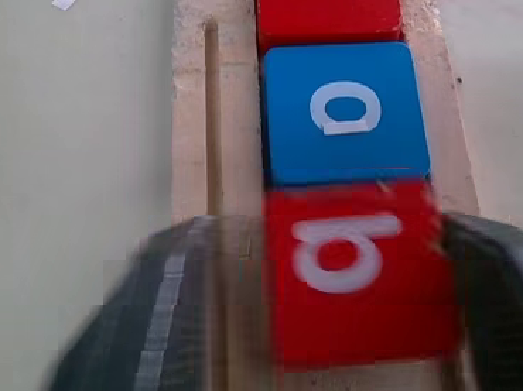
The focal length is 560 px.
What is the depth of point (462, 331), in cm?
9.0
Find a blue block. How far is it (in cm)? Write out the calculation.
Position in the image: (342, 100)
Opposite edges: (265, 117), (420, 108)
Span in the image = √((420 − 265)² + (117 − 108)²) = 155 px
Real span ≈ 3.1 cm
Distance from the camera = focal length × real span ÷ span in the image = 560 × 3.1 ÷ 155 = 11.2 cm
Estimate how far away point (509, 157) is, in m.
0.115
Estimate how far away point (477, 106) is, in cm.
11.9
